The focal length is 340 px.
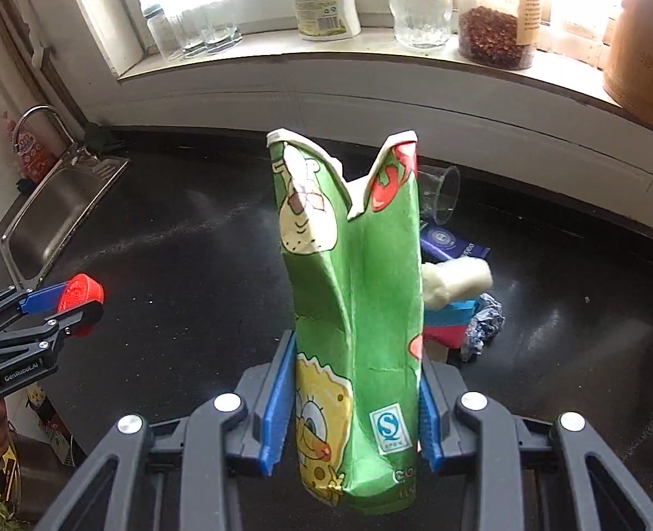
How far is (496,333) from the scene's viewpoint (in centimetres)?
28.1

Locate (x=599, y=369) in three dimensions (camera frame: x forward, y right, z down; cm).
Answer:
(24.0, 27.3, 10.9)

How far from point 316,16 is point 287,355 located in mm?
379

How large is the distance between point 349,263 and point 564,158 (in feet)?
1.06

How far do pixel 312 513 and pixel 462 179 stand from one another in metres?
0.39

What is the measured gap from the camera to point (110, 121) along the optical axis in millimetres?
680

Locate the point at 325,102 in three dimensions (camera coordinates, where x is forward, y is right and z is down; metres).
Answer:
(0.382, -0.004, -0.204)

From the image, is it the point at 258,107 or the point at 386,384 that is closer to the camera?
the point at 386,384

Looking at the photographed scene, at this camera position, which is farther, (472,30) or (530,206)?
(530,206)

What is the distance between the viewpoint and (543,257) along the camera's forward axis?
32.1cm

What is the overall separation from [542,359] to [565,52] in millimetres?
332

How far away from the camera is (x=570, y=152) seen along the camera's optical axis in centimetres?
26.5

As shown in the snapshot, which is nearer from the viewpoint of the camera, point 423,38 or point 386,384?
point 386,384

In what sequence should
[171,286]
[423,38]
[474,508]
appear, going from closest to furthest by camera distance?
1. [474,508]
2. [423,38]
3. [171,286]

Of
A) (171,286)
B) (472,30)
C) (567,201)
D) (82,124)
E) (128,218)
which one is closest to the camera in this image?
(472,30)

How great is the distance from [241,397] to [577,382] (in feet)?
1.05

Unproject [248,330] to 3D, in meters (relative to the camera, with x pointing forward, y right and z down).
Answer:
(0.351, -0.085, 0.071)

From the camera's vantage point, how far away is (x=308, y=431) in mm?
93

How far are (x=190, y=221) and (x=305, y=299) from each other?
0.42 m

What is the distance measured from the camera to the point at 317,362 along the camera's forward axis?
0.09 metres

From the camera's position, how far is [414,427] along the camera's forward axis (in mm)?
86

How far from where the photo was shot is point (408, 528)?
8.46 inches

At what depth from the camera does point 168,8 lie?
372 mm
